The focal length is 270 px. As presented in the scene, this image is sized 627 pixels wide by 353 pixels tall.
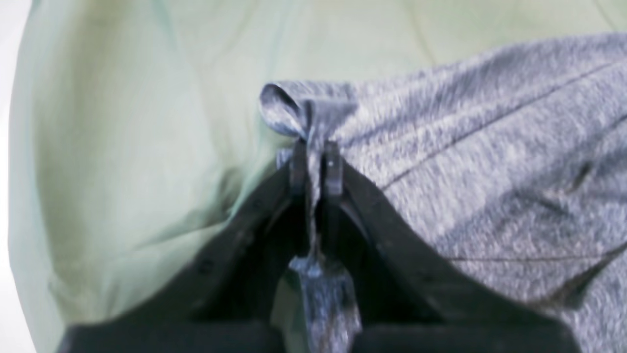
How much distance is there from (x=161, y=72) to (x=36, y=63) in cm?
10.4

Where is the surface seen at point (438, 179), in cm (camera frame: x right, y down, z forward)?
(6.5, 0.0, 14.4)

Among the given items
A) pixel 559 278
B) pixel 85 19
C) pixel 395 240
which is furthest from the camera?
pixel 85 19

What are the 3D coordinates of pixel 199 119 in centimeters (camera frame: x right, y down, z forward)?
(-7.9, -3.9, 17.5)

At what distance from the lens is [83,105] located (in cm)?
18.4

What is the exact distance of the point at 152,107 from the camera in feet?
0.590

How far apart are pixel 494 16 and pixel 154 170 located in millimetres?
245

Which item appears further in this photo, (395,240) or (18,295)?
(18,295)

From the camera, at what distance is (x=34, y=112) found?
0.187m

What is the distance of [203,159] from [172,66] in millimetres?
74

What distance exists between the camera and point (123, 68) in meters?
0.188

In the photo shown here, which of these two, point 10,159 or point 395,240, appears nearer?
point 395,240

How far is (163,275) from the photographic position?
0.519 feet

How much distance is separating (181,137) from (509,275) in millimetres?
208

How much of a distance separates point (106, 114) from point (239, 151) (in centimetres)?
10.1

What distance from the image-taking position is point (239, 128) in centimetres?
17.1

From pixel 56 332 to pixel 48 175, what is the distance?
0.100m

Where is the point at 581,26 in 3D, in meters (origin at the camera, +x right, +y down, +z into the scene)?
(0.170, -0.099, 0.168)

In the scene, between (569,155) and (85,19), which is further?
(85,19)

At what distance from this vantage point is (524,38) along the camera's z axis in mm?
169

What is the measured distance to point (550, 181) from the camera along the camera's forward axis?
14.5 centimetres

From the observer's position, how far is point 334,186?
0.292 feet

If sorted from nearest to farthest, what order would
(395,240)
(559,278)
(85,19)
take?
(395,240)
(559,278)
(85,19)
